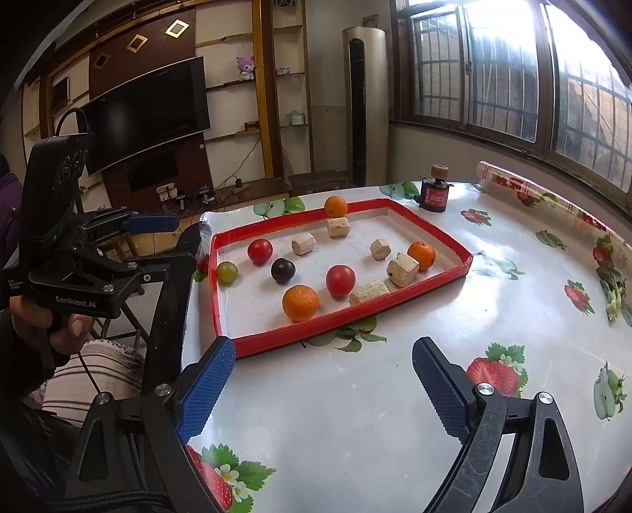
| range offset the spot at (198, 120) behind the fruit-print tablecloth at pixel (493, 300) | 125cm |
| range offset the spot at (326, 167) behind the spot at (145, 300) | 82cm |
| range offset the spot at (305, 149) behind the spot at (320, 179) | 36cm |
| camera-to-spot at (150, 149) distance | 150cm |
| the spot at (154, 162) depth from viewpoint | 159cm |
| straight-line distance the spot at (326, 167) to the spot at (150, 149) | 165cm |
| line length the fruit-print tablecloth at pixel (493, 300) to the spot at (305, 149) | 212cm |
